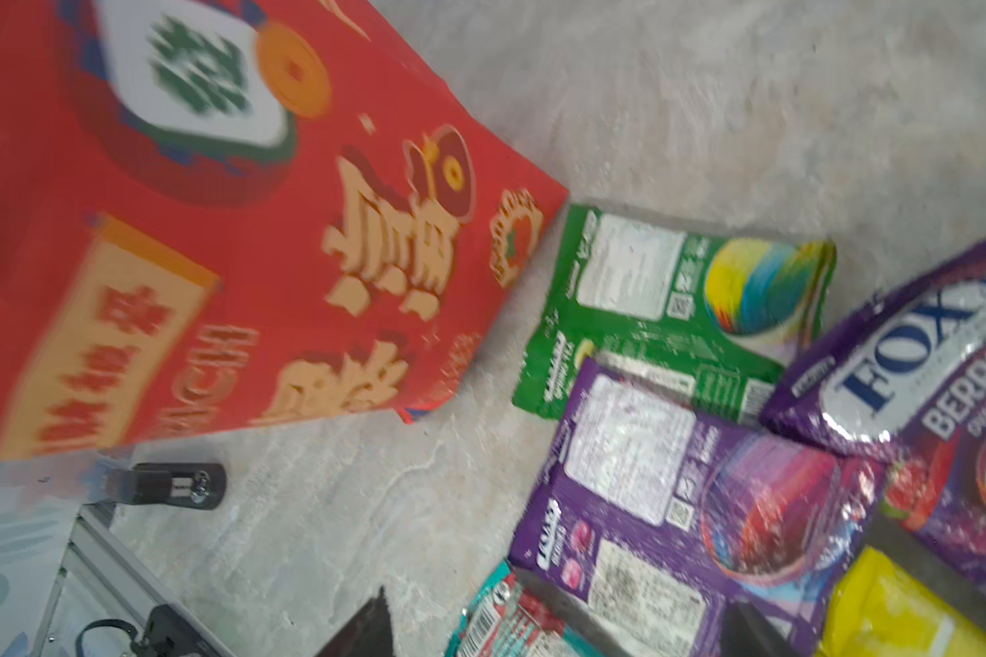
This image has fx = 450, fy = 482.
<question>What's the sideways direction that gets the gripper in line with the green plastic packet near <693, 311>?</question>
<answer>right</answer>
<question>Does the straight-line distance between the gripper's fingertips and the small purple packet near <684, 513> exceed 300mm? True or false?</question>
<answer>false</answer>
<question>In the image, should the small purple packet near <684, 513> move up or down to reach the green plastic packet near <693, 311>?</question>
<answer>up</answer>
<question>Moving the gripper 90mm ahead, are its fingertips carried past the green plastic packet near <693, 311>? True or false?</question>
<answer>false</answer>
